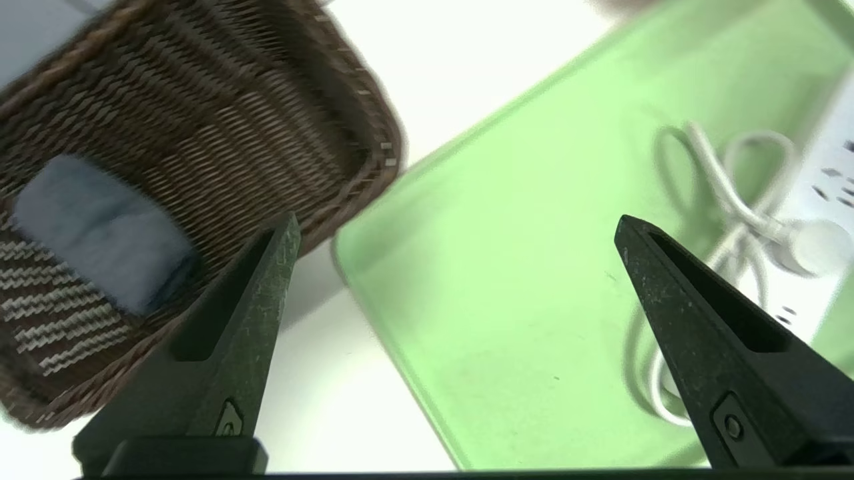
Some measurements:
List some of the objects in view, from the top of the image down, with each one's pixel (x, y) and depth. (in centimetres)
1. brown wicker basket: [233, 116], 35.3 cm
2. white power strip: [823, 188], 25.3 cm
3. gray folded cloth: [112, 235], 29.8 cm
4. green cutting board: [492, 275], 31.3 cm

